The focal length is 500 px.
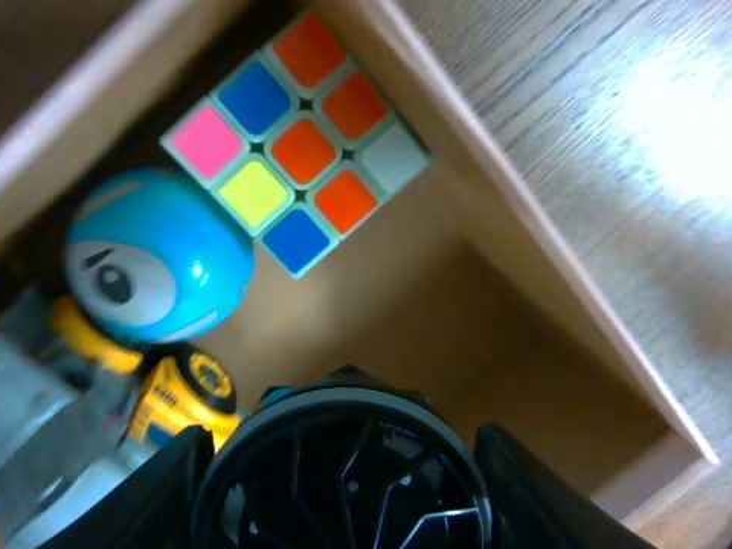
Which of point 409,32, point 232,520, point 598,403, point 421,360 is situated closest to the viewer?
point 232,520

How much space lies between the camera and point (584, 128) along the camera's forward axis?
22.0 cm

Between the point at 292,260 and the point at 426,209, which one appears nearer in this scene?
the point at 292,260

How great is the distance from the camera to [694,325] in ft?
0.869

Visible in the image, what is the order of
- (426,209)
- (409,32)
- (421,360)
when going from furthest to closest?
(421,360), (426,209), (409,32)

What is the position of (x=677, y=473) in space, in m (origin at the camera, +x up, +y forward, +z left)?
(-0.061, 0.155, -0.096)

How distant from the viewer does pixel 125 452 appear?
145 millimetres

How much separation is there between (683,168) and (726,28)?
60mm

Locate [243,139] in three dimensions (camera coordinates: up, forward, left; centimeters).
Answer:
(3.8, 14.0, 3.5)

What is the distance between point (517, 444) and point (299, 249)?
0.090 meters

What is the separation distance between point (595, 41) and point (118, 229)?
0.655 feet

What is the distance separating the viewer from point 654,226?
0.241 m

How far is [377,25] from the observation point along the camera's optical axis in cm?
10.4

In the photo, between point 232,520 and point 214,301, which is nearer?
point 232,520

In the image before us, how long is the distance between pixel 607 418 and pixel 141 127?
0.659 feet

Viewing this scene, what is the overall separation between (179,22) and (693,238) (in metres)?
0.249

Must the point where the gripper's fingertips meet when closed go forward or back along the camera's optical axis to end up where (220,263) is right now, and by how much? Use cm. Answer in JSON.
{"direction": "forward", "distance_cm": 5.5}

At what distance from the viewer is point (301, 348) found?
0.734 feet

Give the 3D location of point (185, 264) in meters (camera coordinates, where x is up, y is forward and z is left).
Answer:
(0.003, 0.145, 0.054)

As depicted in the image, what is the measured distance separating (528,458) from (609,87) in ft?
0.635

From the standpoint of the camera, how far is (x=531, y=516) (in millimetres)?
69

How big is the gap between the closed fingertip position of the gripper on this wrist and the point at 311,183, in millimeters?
81

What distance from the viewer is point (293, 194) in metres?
0.147

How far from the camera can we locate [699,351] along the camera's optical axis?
10.67 inches

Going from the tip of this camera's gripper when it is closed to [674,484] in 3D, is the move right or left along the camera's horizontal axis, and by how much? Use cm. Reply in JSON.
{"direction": "right", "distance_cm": 10.0}

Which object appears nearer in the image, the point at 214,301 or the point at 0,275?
the point at 214,301

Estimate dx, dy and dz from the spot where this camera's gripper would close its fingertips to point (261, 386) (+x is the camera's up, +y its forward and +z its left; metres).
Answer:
(-0.017, 0.131, 0.044)
